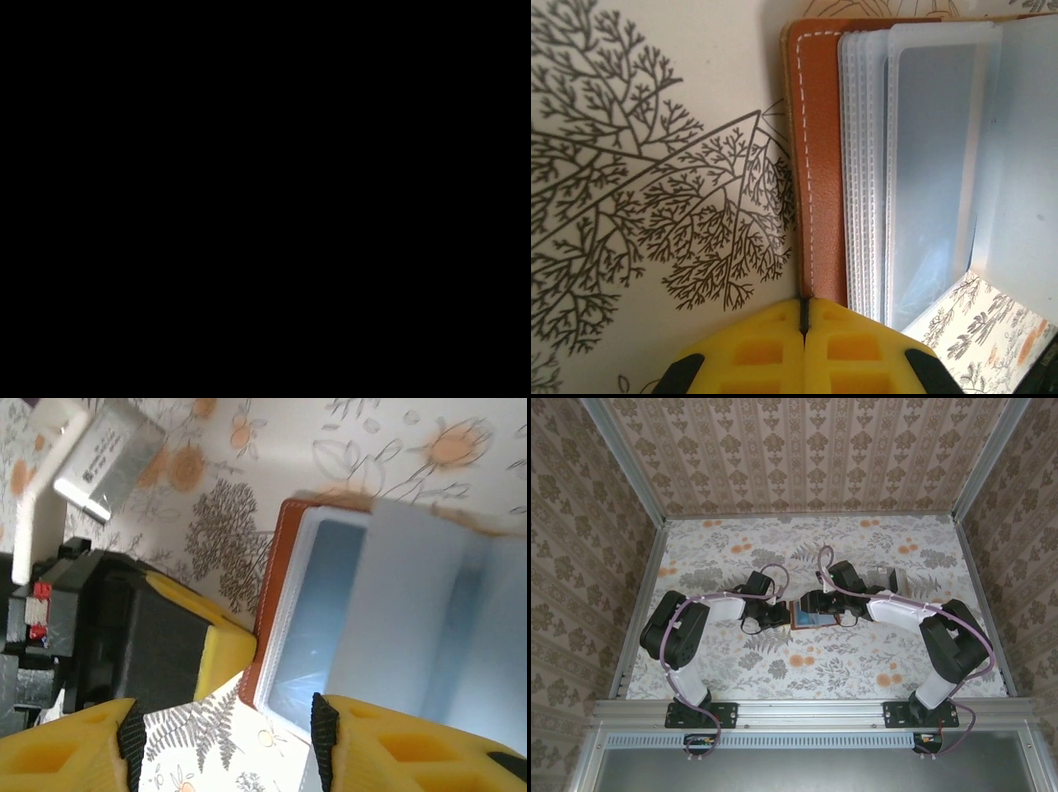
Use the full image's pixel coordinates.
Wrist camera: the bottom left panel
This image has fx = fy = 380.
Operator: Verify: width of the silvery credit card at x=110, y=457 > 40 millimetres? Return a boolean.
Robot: False
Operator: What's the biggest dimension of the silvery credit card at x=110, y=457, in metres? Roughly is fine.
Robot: 0.04 metres.
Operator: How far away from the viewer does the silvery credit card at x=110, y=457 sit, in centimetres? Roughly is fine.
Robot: 13 centimetres.
